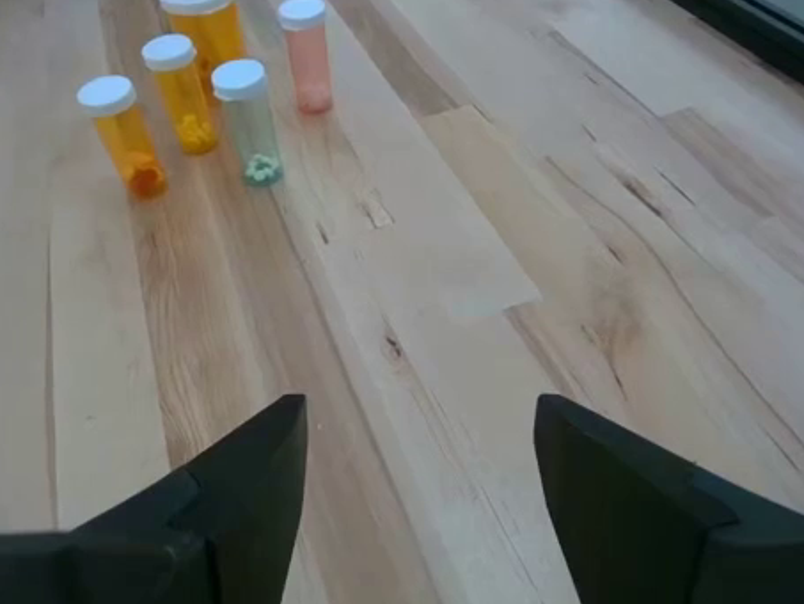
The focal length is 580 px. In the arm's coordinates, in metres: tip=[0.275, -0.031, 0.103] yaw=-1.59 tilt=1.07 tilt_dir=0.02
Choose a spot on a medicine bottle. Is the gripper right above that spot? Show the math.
Medicine bottle: at (169, 50)
Going straight down, the gripper lands at: (418, 588)
Offset right in the image ≈ -0.114 m
Offset up in the image ≈ 0.246 m
Image right, in the arm's axes = (cos(yaw), sin(yaw)) = (cos(-1.59), sin(-1.59)) = (-0.019, -1.000)
Image up, in the arm's axes = (-sin(yaw), cos(yaw)) = (1.000, -0.019)
Move = offset right × image right + offset up × image up = -0.114 × (-0.019, -1.000) + 0.246 × (1.000, -0.019) = (0.248, 0.109) m
New position = tip + move = (0.275, -0.031) + (0.248, 0.109) = (0.523, 0.078) m
Length of the move = √(0.248² + 0.109²) = 0.271 m
Lined up (within 0.02 m)? 0.271 ≥ 0.02, so no
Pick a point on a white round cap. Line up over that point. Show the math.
White round cap: at (107, 95)
Going straight down, the gripper lands at: (418, 588)
Offset right in the image ≈ -0.136 m
Offset up in the image ≈ 0.205 m
Image right, in the arm's axes = (cos(yaw), sin(yaw)) = (cos(-1.59), sin(-1.59)) = (-0.019, -1.000)
Image up, in the arm's axes = (-sin(yaw), cos(yaw)) = (1.000, -0.019)
Move = offset right × image right + offset up × image up = -0.136 × (-0.019, -1.000) + 0.205 × (1.000, -0.019) = (0.208, 0.132) m
New position = tip + move = (0.275, -0.031) + (0.208, 0.132) = (0.483, 0.101) m
Length of the move = √(0.208² + 0.132²) = 0.246 m
Lined up to begin with (within 0.02 m)? 0.246 ≥ 0.02, so no
